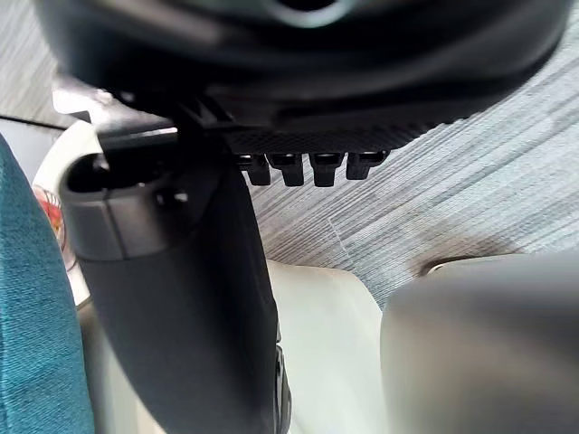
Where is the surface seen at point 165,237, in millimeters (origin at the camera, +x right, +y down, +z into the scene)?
(-24, 3, 50)

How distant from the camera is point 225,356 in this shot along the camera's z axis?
0.062 metres

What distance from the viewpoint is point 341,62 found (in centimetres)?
4.3

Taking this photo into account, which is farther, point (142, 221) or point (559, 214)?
point (559, 214)

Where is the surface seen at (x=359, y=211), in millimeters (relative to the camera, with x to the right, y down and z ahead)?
(156, -25, 672)

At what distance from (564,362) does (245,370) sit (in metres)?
0.095

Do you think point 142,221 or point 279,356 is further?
point 279,356

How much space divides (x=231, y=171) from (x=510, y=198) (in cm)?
65.6

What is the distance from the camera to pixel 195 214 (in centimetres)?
5.2

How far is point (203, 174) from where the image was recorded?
5.5 cm

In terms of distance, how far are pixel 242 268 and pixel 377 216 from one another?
627mm

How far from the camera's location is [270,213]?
2.490 ft

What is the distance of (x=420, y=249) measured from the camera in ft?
2.034

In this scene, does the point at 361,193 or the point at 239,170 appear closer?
the point at 239,170

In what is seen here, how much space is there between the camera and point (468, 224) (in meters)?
0.576

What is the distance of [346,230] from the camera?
683mm

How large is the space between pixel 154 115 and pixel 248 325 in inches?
1.96

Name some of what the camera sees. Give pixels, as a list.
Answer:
- cushion (32, 308)
